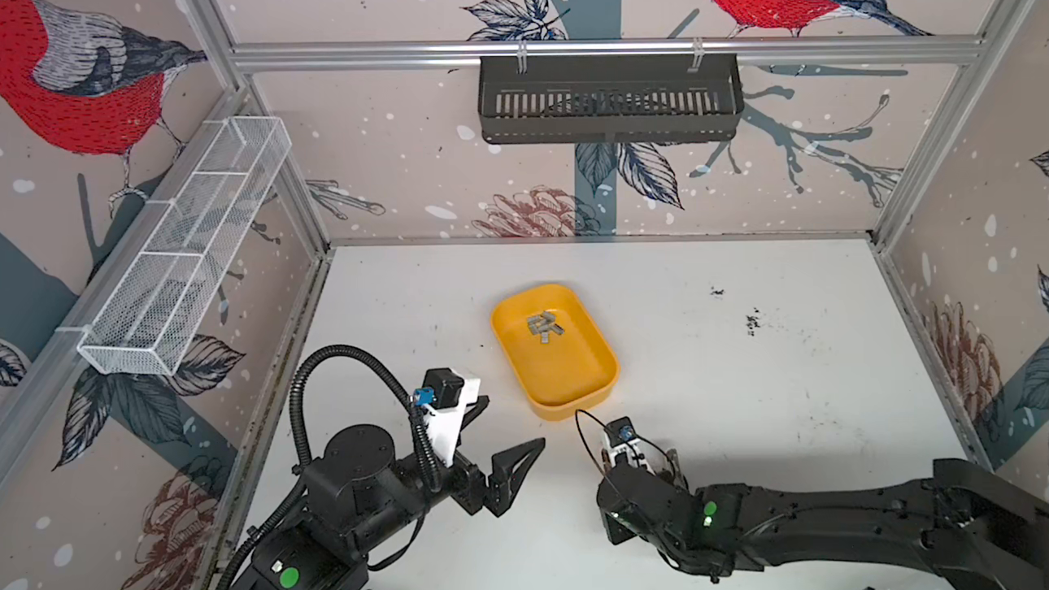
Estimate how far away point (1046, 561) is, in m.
0.459
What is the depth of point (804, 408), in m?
0.991
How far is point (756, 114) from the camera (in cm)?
106.6
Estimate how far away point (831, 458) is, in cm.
94.3
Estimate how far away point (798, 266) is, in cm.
119.8
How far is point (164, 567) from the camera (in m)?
0.812
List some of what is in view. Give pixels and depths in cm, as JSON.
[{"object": "yellow plastic tray", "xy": [565, 369], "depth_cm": 103.5}, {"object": "black hanging wire basket", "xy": [698, 97], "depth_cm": 95.2}, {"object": "staple strips pile", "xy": [545, 323], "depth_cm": 109.4}, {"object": "white wire mesh shelf", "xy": [145, 324], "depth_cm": 71.1}]
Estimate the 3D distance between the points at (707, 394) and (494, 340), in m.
0.376
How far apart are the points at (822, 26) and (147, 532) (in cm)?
122.5
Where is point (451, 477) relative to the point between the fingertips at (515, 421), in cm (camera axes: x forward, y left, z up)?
-8.6, 5.5, -3.6
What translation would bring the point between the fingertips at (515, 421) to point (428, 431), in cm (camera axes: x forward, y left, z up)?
-10.3, 7.3, 1.4
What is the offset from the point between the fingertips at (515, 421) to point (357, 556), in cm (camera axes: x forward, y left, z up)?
-16.1, 12.1, -8.0
